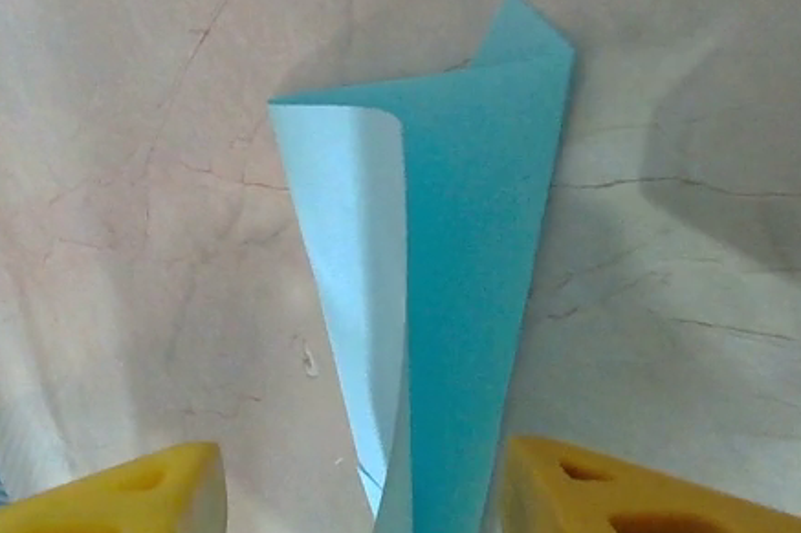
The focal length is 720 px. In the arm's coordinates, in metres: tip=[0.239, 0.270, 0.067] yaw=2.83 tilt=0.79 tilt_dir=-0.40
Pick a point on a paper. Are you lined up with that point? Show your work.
Paper: at (477, 242)
Going straight down, the gripper lands at: (583, 313)
Gap right in the image ≈ -0.020 m
Gap up in the image ≈ 0.010 m
Image right, in the arm's axes = (cos(yaw), sin(yaw)) = (cos(2.83), sin(2.83)) = (-0.952, 0.307)
Image up, in the arm's axes = (-sin(yaw), cos(yaw)) = (-0.307, -0.952)
Move = gap right * image right + gap up * image up = -0.020 * (-0.952, 0.307) + 0.010 * (-0.307, -0.952) = (0.016, -0.016) m
New position = tip + move = (0.239, 0.270) + (0.016, -0.016) = (0.255, 0.254) m
Length of the move = sqrt(0.016^2 + (-0.016)^2) = 0.023 m
Lined up (within 0.02 m)? 0.023 >= 0.02, so no
